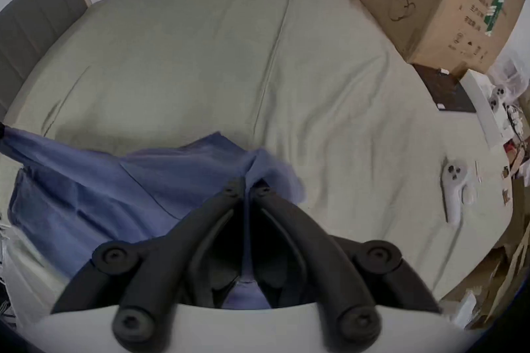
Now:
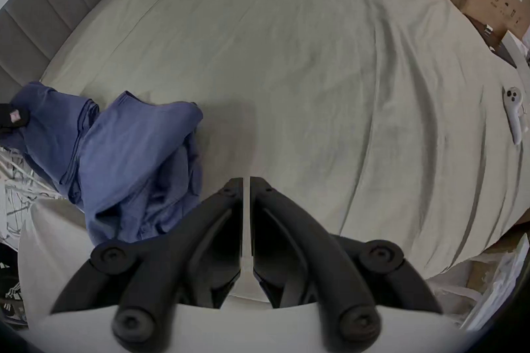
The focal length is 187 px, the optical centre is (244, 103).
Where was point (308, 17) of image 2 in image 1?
[183, 123]
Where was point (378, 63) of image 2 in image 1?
hidden
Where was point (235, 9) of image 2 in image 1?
[127, 107]
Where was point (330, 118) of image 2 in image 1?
hidden
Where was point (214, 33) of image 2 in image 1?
[106, 137]
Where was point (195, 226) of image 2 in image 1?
on the gripper
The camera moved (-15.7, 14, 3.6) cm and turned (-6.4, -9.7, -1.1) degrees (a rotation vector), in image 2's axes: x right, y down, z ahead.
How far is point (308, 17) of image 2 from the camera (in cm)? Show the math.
Match in image 1: (183, 123)
Lens distortion: too large to triangulate
Depth ≈ 27.9 cm
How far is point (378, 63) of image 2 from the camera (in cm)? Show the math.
Match in image 1: hidden, so can't triangulate
Depth ≈ 21.5 cm
